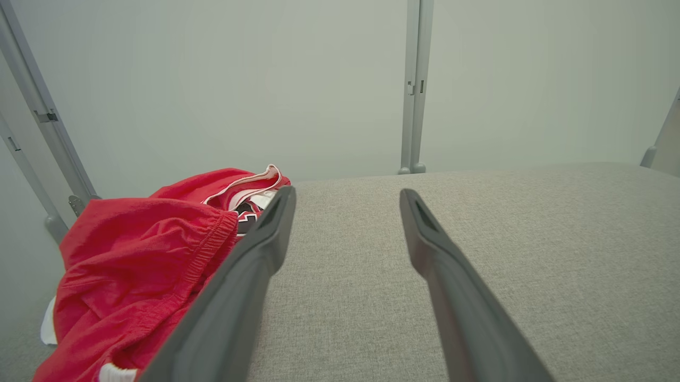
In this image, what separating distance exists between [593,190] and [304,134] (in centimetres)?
62.1

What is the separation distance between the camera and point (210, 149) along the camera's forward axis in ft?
2.370

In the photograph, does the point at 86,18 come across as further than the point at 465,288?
Yes

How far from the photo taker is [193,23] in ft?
1.934

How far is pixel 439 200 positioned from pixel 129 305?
37.5 centimetres

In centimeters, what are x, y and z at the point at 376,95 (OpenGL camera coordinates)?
(10.1, 23.6, -70.1)

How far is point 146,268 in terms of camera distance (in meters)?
0.212

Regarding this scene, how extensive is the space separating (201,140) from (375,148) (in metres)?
0.489

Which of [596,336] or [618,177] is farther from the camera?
[618,177]

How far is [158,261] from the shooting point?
21.0cm

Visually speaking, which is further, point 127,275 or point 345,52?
point 345,52

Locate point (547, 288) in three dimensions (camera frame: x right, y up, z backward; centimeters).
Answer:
(19.6, -10.0, -23.6)

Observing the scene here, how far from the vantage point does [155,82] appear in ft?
2.084

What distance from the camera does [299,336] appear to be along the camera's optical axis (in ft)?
0.705

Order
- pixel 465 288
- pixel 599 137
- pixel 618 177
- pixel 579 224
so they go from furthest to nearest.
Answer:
pixel 599 137 → pixel 618 177 → pixel 579 224 → pixel 465 288

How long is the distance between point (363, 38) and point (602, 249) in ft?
2.001

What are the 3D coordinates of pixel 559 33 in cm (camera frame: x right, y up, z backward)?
(60.3, 41.0, -68.0)

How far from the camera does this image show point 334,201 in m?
0.396

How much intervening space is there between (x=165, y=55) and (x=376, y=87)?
0.528 meters

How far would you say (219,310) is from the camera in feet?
0.193

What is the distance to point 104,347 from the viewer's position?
17.8cm

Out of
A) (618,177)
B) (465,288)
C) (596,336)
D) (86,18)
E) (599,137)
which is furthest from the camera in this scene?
(599,137)

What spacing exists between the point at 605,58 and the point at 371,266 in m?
0.985
